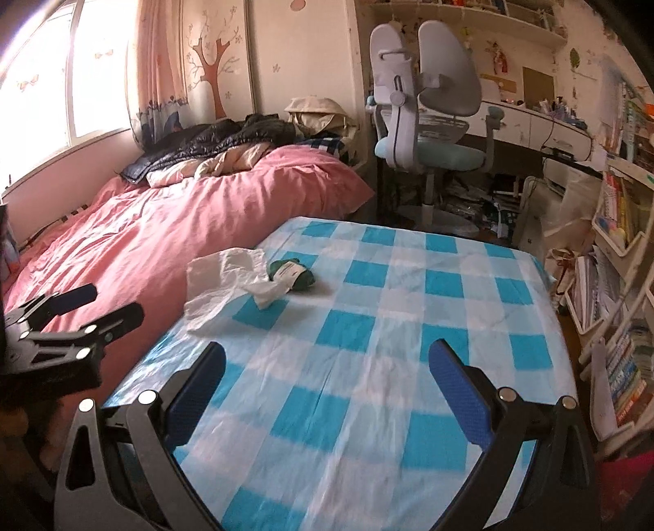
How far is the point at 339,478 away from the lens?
5.73 inches

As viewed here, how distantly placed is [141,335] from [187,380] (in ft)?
0.863

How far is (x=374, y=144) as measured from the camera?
115.6 centimetres

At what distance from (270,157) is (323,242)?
561 mm

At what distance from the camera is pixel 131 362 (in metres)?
0.231

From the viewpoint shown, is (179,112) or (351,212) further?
(179,112)

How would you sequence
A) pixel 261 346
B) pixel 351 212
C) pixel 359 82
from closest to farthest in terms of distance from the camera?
pixel 261 346 < pixel 351 212 < pixel 359 82

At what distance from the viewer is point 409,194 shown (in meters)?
1.403

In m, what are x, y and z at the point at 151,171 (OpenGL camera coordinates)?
(-0.815, 0.480, -0.891)

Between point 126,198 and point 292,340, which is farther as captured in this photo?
point 126,198

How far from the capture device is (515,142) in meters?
0.825

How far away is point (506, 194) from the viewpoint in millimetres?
1210

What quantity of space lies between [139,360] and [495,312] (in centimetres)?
45.8

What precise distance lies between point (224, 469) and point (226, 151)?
3.123ft

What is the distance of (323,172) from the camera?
2.439 feet

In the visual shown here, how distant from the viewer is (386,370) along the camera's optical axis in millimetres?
230

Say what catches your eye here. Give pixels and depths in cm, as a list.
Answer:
- wrapper [292,276]: 32.7 cm
- paper [221,282]: 34.7 cm

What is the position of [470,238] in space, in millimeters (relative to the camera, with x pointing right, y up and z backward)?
(627, 157, -964)
